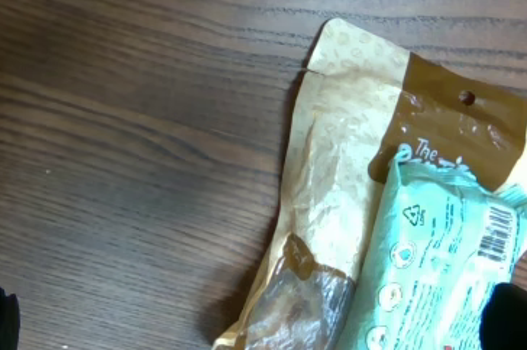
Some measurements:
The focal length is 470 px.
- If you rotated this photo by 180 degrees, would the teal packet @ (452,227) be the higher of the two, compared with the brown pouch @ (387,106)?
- yes
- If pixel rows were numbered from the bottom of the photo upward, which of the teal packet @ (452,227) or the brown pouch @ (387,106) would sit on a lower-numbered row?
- the teal packet
